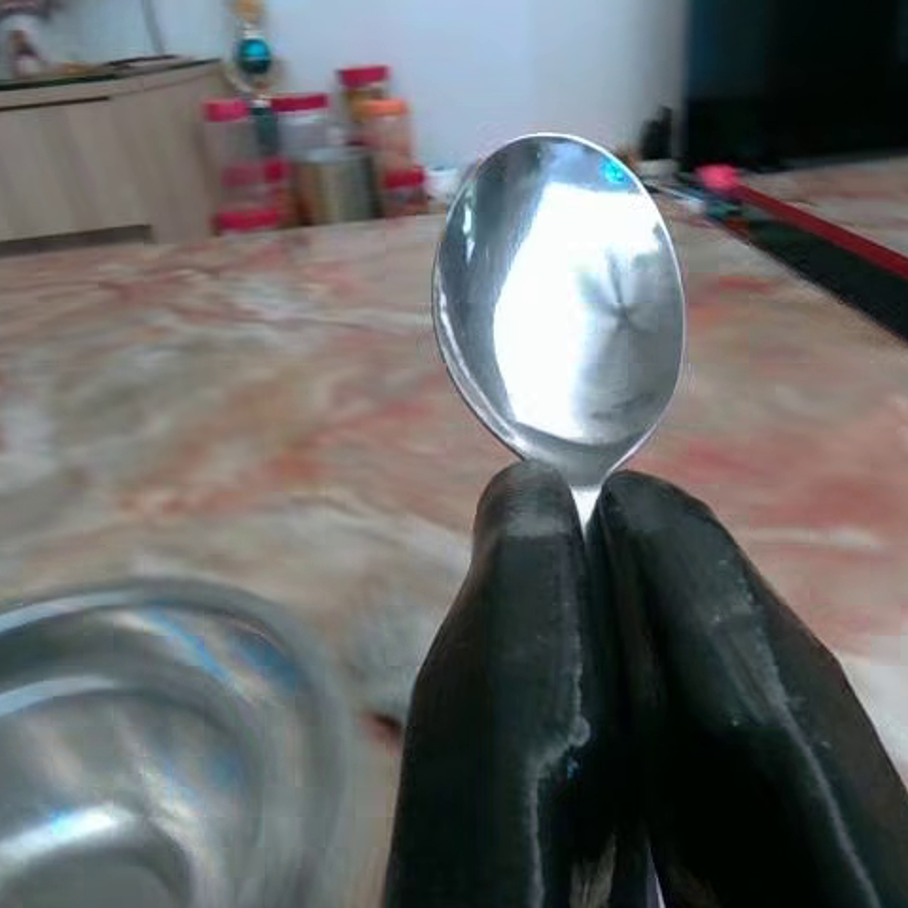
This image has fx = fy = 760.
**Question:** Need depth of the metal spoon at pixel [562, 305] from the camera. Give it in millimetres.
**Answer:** 117 mm

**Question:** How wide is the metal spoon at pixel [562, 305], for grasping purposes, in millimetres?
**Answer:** 46 mm

